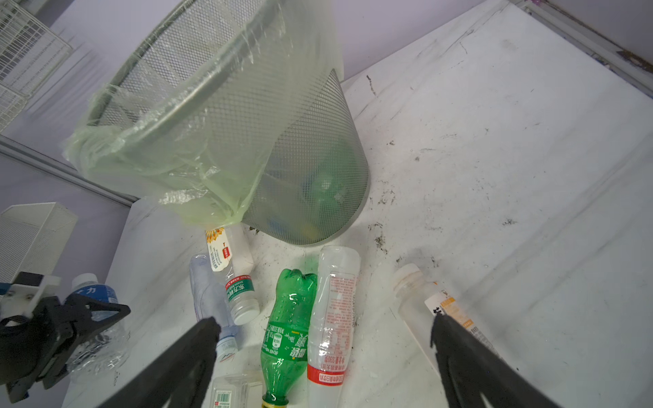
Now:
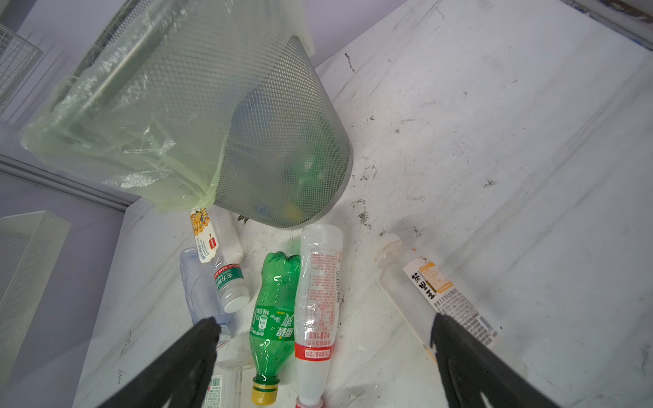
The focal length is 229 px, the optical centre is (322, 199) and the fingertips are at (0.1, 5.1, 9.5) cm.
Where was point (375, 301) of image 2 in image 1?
[389, 329]
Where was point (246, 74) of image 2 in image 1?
[291, 110]
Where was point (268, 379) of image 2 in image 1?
[278, 399]
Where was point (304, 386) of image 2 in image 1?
out of view
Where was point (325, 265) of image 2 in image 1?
[344, 289]
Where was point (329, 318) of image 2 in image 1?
[344, 342]
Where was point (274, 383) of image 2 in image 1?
[284, 403]
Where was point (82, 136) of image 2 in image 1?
[137, 161]
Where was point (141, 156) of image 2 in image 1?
[184, 179]
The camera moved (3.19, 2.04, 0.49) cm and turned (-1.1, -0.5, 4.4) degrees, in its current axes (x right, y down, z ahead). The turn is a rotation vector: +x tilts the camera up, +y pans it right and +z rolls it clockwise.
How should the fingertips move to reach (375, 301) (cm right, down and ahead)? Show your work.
Same point in image 1: (389, 329)
Lens distortion: small
With the camera's turn undone = (389, 329) rotated by (1.1, 0.5, -4.4) degrees = (400, 318)
Disparity in x = 400 − 375 = 25 px
Pixels from centre = 400 − 322 = 78 px
Depth = (focal length × move right − pixels from centre × move ahead) / disparity = (229 × 3.19 − 78 × 0.49) / 25 = (730.51 − 38.22) / 25 = 692.29 / 25 = 27.7 cm
Right of the camera ≈ 6.3 cm
Down from the camera ≈ 11.6 cm
From the fingertips = (right, down, depth) − fingertips = (6.3, 11.6, 27.7) − (0.1, 5.1, 9.5) = (6.2, 6.5, 18.2) cm
If I closed now, would that point be between the fingertips? no
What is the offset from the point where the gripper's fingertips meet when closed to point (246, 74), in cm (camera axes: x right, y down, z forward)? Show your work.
Same point in image 1: (291, 110)
Lens distortion: small
With the camera's turn undone = (291, 110) rotated by (1.1, 0.5, -4.4) degrees = (286, 108)
Disparity in x = 286 − 246 = 40 px
Pixels from centre = 286 − 322 = -36 px
Depth = (focal length × move right − pixels from centre × move ahead) / disparity = (229 × 3.19 − (-36) × 0.49) / 40 = (730.51 − (-17.64)) / 40 = 748.15 / 40 = 18.7 cm
Right of the camera ≈ -6.3 cm
Down from the camera ≈ -9.5 cm
From the fingertips = (right, down, depth) − fingertips = (-6.3, -9.5, 18.7) − (0.1, 5.1, 9.5) = (-6.4, -14.6, 9.2) cm
If I closed now, would that point be between the fingertips? no
